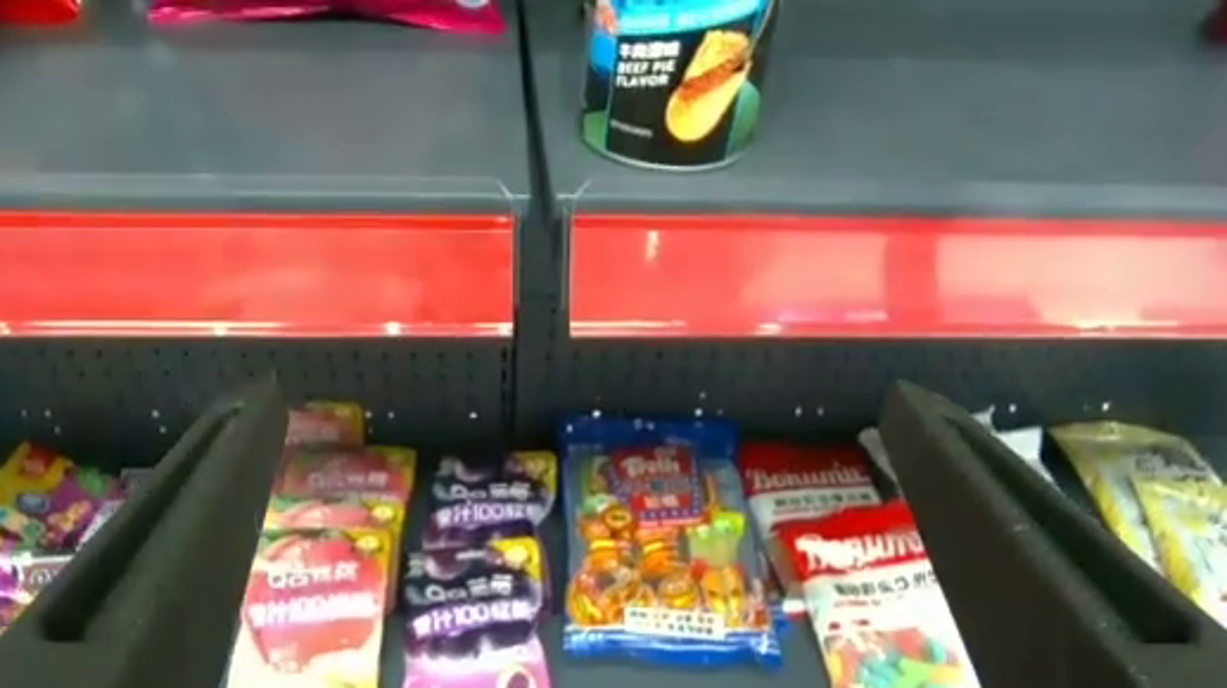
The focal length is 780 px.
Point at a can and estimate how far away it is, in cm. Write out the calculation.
Pixel: (677, 60)
Edge pixels: (587, 75), (757, 87)
Apparent size = sqrt((757 - 587)^2 + (87 - 75)^2) = 170 px
Physical size ≈ 5.8 cm
Distance = focal length * physical size / apparent size = 780 * 5.8 / 170 = 26.6 cm
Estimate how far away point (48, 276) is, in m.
0.25
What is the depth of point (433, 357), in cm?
68.8
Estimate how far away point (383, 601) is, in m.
0.58
